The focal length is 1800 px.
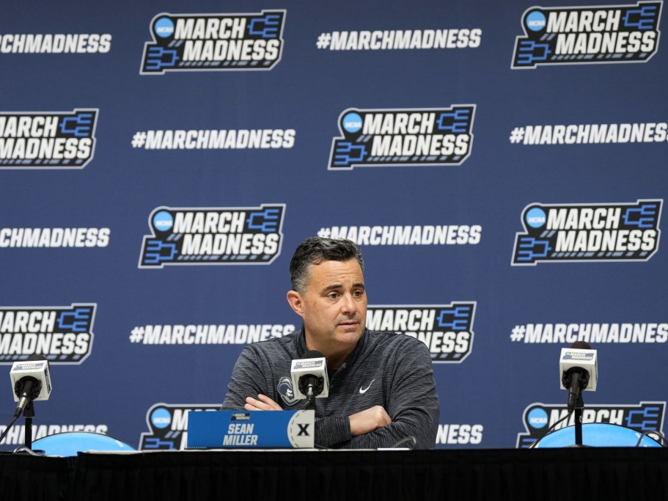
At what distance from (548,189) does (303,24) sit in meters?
1.71

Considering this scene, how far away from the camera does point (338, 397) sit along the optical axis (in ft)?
21.5

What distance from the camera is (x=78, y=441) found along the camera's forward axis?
22.2 ft

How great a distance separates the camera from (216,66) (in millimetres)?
10151

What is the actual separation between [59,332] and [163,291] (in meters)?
0.62

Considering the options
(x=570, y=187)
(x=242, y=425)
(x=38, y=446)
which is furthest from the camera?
(x=570, y=187)

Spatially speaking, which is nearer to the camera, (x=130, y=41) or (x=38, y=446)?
(x=38, y=446)

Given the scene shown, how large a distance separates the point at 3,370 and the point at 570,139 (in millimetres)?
3347

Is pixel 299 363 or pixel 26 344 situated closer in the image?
pixel 299 363

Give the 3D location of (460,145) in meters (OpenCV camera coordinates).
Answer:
(0.70, -0.58, 9.87)

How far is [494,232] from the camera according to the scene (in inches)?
381

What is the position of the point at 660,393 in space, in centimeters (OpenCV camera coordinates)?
(170, 74, 935)

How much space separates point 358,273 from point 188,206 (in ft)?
11.1

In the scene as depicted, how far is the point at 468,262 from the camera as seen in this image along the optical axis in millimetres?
9678

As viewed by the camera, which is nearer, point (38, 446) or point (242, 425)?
point (242, 425)

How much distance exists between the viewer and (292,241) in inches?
387

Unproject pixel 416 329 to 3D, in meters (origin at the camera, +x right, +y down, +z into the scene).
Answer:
(0.44, 0.42, 9.61)

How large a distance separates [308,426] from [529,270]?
16.5 ft

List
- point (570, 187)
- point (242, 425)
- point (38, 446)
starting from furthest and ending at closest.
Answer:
point (570, 187), point (38, 446), point (242, 425)

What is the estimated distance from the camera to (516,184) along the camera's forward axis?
384 inches

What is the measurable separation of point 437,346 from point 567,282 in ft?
2.54

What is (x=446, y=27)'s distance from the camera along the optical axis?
33.0ft

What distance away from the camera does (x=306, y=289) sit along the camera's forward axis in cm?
673
